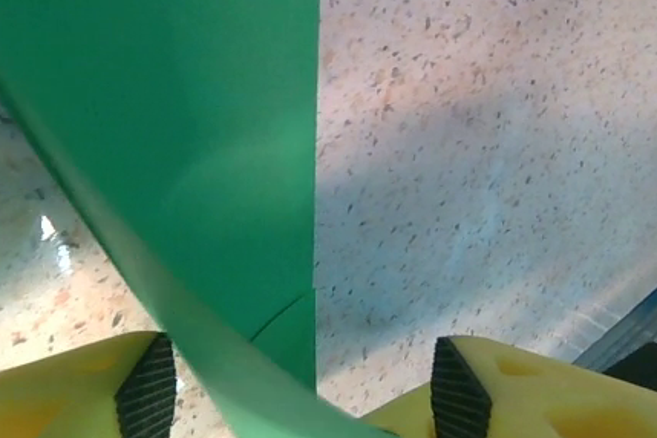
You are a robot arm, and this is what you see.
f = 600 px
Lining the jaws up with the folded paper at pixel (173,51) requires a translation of 23 mm left and 40 mm up.
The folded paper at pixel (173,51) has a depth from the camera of 103 mm.
